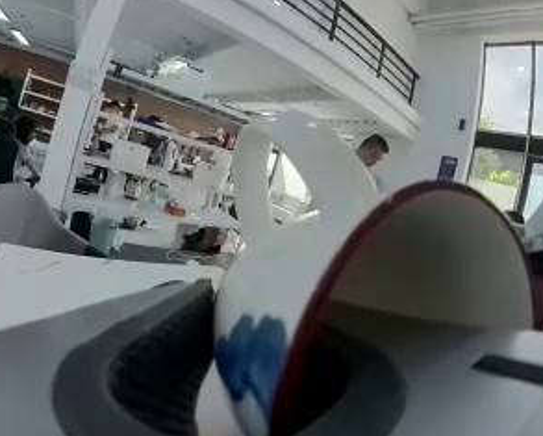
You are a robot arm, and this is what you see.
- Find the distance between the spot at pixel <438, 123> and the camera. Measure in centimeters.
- Approximately 460.6 cm.
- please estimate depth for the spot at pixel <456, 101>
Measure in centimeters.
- Its depth is about 437.8 cm.
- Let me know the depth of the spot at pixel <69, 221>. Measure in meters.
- It's roughly 1.909 m from the lens.
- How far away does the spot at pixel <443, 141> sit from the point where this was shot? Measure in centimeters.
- 454.7 cm, roughly.
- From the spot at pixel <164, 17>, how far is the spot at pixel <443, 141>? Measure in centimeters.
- Approximately 488.6 cm.
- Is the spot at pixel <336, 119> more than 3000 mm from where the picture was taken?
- yep
